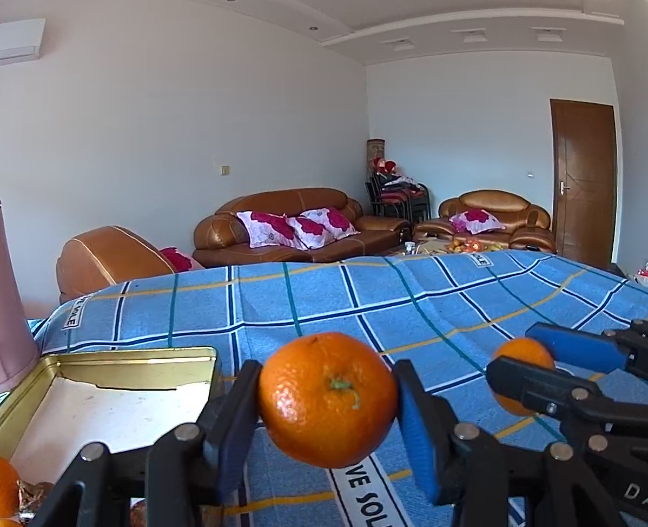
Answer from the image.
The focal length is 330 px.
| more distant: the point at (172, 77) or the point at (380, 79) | point at (380, 79) |
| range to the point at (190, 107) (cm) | 247 |
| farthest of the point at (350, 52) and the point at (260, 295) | point at (350, 52) |
